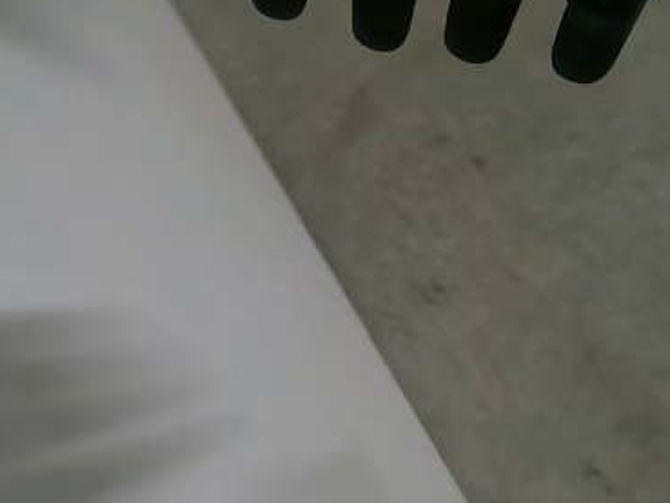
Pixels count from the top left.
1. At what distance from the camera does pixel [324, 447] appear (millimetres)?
439 millimetres
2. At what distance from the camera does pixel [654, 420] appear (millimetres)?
605 millimetres
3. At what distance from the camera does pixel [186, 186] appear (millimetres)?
493 millimetres
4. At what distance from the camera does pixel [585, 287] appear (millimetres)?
627 millimetres
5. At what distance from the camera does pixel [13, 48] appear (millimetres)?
392 millimetres
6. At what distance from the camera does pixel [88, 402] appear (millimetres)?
273 millimetres
